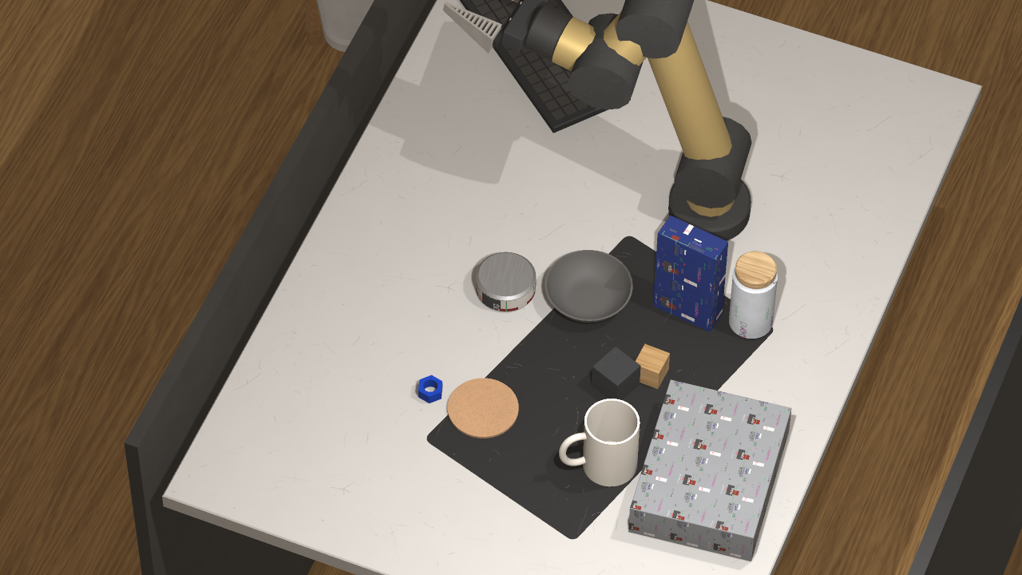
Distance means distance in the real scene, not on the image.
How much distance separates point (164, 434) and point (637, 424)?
0.645 meters

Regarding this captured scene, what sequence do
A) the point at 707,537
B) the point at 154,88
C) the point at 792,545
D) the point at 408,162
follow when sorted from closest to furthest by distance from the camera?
the point at 707,537 < the point at 408,162 < the point at 792,545 < the point at 154,88

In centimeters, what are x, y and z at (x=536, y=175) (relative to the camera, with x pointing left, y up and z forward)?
(-3.6, 16.2, 555.8)

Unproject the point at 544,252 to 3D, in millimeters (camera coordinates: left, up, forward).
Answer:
(-47, 50, 5476)

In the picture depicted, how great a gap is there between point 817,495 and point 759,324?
998 millimetres

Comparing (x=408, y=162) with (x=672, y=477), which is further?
(x=408, y=162)

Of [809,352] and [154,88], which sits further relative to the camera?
[154,88]

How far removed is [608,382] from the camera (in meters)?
5.296

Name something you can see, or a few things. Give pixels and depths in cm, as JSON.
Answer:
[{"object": "box", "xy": [690, 273], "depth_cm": 531.3}, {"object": "nut", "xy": [432, 383], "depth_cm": 533.1}]

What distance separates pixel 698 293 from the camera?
533.8 centimetres

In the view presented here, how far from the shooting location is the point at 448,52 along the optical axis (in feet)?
18.681

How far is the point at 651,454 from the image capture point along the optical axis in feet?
17.061

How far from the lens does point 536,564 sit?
5.167 metres

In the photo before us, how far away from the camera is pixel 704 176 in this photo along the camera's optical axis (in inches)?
211.66

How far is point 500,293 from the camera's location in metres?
5.390

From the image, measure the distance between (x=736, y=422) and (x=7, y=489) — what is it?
61.46 inches

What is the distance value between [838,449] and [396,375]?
1.234 meters

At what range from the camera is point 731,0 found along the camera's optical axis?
6927 millimetres
